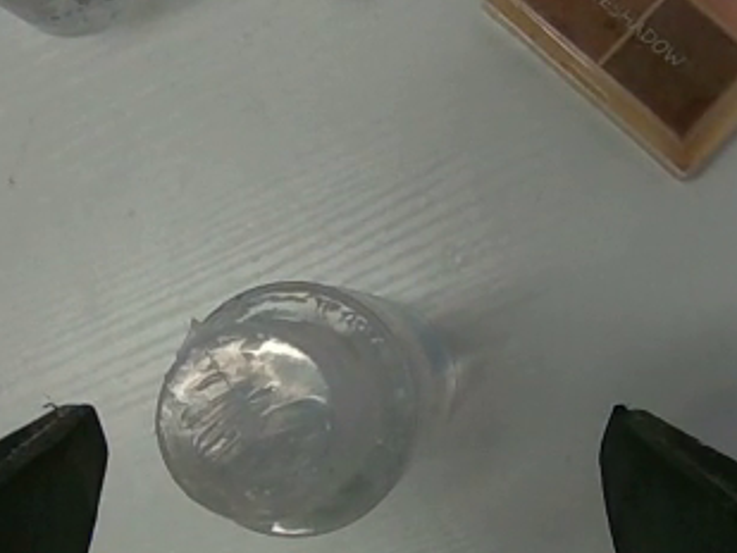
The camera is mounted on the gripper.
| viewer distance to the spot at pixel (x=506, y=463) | 9 in. |
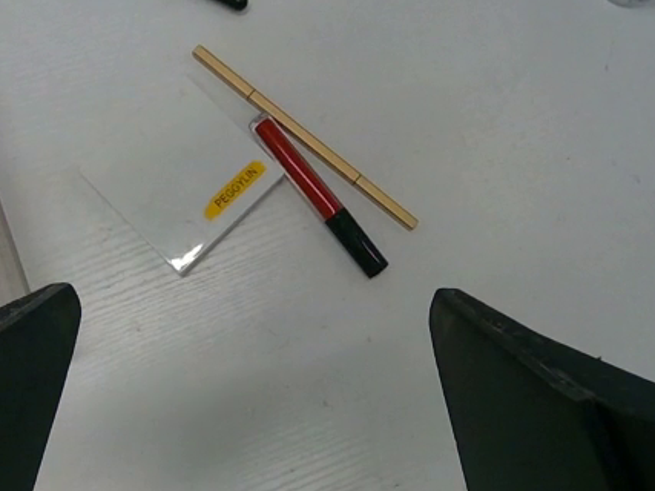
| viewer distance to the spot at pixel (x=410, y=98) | 13 in. |
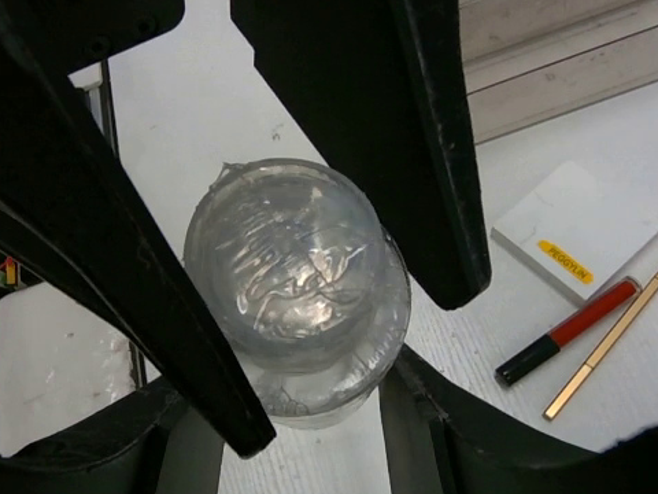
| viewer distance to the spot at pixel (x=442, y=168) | 3 in. |
